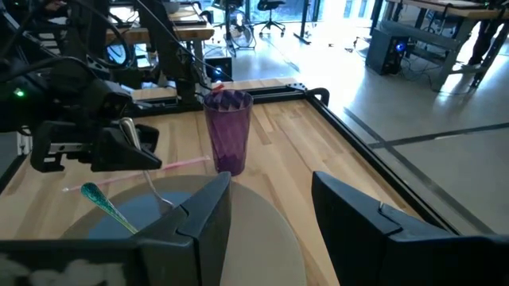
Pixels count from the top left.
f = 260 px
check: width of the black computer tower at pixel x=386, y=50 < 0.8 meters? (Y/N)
Y
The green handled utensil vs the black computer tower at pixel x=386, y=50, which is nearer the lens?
The green handled utensil
